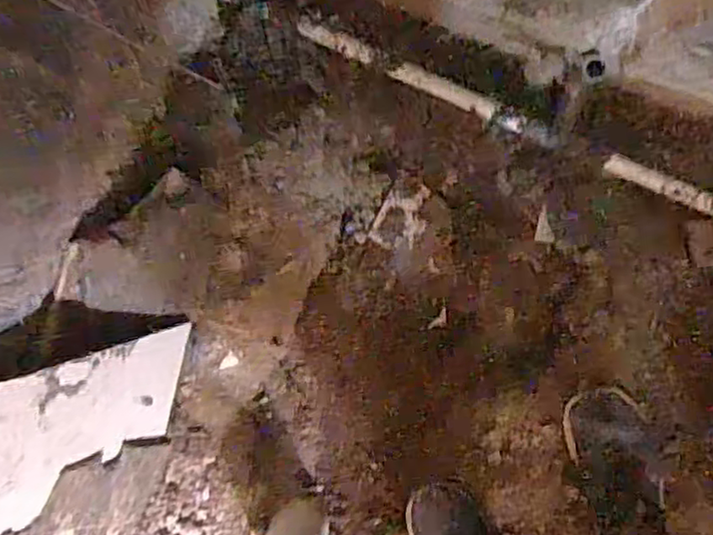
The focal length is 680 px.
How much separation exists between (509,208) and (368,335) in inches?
12.29

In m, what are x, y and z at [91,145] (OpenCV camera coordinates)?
(-0.298, -0.135, 0.803)

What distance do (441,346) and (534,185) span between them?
0.307 m

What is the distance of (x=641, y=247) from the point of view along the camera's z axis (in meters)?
0.995

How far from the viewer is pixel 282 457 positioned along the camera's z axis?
1034 millimetres

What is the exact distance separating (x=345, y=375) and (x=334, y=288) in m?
0.146

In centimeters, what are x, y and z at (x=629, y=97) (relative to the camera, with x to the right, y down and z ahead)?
(38.9, -23.9, 95.8)

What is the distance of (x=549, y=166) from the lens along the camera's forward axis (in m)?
1.028

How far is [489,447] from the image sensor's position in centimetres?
97.7

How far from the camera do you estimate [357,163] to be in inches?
43.04

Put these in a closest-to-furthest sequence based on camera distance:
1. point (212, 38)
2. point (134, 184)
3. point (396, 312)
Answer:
1. point (134, 184)
2. point (212, 38)
3. point (396, 312)

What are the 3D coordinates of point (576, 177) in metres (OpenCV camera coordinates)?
(0.332, -0.133, 1.010)

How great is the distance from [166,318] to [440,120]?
1.690ft

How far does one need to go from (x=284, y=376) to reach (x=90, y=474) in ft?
1.082

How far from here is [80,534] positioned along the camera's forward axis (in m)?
0.849

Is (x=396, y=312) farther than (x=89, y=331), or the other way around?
(x=396, y=312)

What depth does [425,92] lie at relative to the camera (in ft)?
3.481

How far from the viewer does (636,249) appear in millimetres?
995

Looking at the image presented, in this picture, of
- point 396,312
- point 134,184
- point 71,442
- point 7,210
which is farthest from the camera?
point 396,312

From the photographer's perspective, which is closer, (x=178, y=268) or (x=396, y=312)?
(x=178, y=268)

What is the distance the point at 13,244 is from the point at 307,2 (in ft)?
1.780

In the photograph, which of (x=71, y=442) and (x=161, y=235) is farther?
(x=161, y=235)

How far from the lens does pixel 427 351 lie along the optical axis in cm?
114.0
